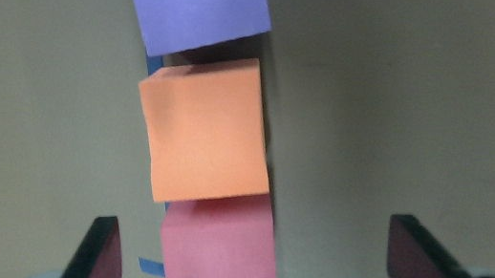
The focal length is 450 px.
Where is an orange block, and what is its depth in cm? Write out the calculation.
Location: (202, 108)
Edges: (148, 136), (263, 125)
Apparent span = √((263 - 148)² + (136 - 125)²) = 116 px
Real span ≈ 5.4 cm
Depth = focal length · real span / apparent span = 450 · 5.4 / 116 = 20.9 cm
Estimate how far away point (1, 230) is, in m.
0.299
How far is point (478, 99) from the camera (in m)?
0.261
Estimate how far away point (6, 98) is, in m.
0.276
